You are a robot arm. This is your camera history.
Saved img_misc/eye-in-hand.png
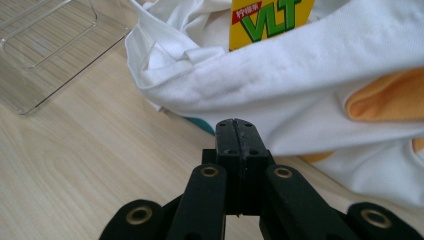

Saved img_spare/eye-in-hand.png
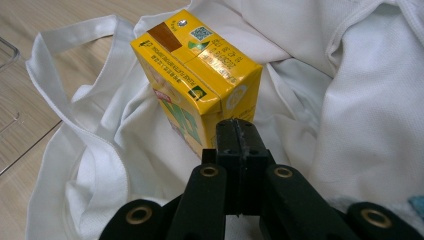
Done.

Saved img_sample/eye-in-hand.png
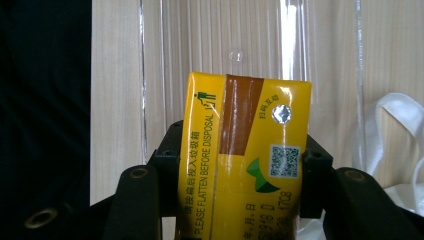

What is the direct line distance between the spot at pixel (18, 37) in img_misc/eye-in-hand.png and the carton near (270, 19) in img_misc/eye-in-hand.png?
308 millimeters
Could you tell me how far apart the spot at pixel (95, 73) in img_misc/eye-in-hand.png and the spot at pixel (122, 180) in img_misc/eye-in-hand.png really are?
130 millimeters
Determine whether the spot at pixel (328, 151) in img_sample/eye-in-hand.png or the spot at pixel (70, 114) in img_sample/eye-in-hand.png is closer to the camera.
the spot at pixel (328, 151) in img_sample/eye-in-hand.png
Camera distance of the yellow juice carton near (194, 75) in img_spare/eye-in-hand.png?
105 millimeters
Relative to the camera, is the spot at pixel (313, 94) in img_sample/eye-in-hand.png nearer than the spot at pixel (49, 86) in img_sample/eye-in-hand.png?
yes
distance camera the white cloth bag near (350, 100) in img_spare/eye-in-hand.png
120 millimeters
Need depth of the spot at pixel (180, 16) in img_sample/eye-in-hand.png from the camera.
219 millimeters
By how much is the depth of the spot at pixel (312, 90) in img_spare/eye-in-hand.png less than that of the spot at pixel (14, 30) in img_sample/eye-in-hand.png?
74 millimeters
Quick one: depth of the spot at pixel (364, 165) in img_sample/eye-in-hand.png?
234 millimeters
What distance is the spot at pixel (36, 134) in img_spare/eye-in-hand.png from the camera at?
221 millimeters
